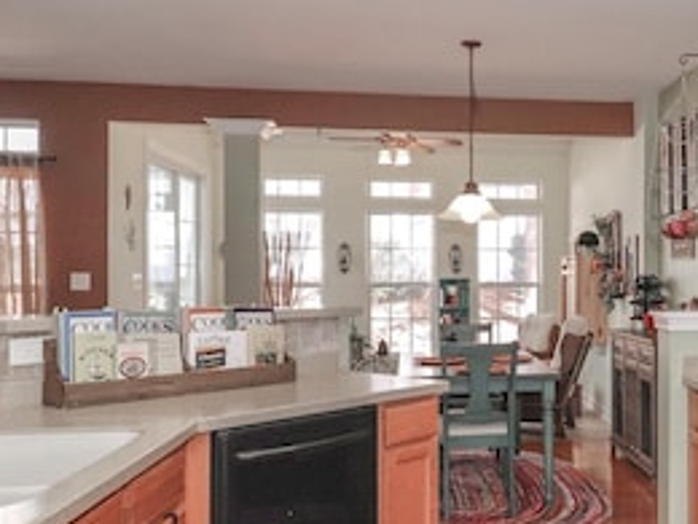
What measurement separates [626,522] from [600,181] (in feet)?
14.9

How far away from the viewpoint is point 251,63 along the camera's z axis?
5.92m

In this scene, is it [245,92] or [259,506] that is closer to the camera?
[259,506]

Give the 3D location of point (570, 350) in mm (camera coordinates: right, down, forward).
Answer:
(1524, 606, 5807)

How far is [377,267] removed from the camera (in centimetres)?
999

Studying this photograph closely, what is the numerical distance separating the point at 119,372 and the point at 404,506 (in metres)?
0.99

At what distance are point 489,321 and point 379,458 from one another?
705cm

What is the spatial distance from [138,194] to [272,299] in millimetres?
2737

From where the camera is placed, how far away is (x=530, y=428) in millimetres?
7088

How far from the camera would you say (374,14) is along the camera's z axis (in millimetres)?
4770

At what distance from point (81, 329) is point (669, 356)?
2.07m

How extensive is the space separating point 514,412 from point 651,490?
1130mm

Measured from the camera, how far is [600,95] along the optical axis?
6400 millimetres

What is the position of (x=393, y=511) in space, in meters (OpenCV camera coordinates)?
(0.15, 0.84, 2.88)

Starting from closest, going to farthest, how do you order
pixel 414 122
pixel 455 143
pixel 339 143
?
pixel 414 122
pixel 455 143
pixel 339 143

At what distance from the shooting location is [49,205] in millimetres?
6684

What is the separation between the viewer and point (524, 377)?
476 centimetres

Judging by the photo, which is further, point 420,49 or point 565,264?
point 565,264

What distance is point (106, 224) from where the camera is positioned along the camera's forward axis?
6.67 meters

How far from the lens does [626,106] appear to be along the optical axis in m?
6.58

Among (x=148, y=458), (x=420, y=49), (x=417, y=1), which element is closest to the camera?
(x=148, y=458)

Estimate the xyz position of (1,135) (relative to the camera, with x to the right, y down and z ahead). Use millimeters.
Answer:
(-2342, -839, 6857)

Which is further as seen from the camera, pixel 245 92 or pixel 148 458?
pixel 245 92
